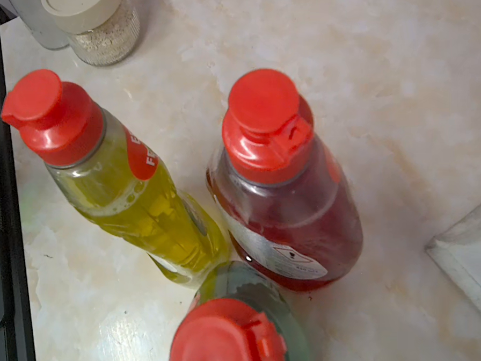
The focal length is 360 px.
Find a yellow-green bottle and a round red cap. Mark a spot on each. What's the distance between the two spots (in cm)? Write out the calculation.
Yellow-green bottle: at (113, 178), depth ≈ 15.3 cm
Round red cap: at (266, 124), depth ≈ 10.1 cm
Difference across the image ≈ 5.9 cm
Depth difference = 15.3 - 10.1 = 5.2 cm
Distance = √(difference across the image² + depth difference²) = √(5.9² + 5.2²) = 7.9 cm
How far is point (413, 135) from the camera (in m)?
0.306
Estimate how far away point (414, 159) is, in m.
0.299
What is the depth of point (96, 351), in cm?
29.7
